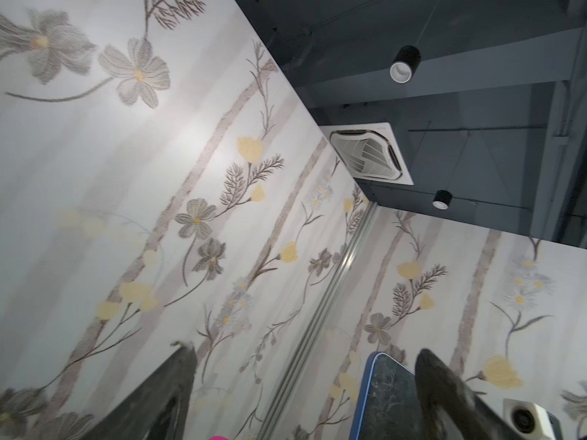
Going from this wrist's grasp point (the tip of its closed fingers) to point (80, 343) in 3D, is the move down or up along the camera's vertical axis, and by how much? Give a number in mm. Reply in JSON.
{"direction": "down", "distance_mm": 174}

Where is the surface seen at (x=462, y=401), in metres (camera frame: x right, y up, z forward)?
(0.046, -0.046, 0.065)

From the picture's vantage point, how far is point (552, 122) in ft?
6.228

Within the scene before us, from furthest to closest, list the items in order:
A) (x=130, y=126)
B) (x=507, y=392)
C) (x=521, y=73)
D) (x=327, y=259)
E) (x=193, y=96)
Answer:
(x=521, y=73) → (x=327, y=259) → (x=507, y=392) → (x=193, y=96) → (x=130, y=126)

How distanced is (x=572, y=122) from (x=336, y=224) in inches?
92.03

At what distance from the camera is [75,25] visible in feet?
1.334

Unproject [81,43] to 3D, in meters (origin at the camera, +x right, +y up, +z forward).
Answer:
(-0.344, 0.270, 0.416)

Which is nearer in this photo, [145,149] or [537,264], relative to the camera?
[145,149]

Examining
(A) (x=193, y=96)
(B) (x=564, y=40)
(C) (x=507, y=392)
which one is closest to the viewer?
(A) (x=193, y=96)

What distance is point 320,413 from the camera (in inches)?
32.20

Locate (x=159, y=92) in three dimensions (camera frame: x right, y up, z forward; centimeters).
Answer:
(-26.6, 23.7, 50.1)

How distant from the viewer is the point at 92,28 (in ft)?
1.377

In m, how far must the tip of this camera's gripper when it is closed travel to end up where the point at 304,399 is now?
0.946

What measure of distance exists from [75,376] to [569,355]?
1080 mm

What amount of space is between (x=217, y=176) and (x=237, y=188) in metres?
0.064

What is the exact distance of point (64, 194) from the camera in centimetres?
44.3

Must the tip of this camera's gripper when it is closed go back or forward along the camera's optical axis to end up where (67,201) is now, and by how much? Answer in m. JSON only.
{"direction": "forward", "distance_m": 0.353}

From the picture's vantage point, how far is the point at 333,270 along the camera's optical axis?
1.005 m

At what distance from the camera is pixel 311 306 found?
0.966m

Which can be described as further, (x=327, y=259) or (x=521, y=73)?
(x=521, y=73)

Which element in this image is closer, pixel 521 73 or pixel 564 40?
pixel 564 40

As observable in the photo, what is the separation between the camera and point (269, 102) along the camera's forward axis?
67.1 cm

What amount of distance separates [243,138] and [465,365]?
2.716 ft

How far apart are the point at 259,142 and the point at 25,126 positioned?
42.7 cm

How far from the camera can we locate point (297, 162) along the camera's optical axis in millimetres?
775

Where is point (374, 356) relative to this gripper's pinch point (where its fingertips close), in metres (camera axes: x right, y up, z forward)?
(0.057, -0.045, 0.086)

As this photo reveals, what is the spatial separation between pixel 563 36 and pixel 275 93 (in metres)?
1.910
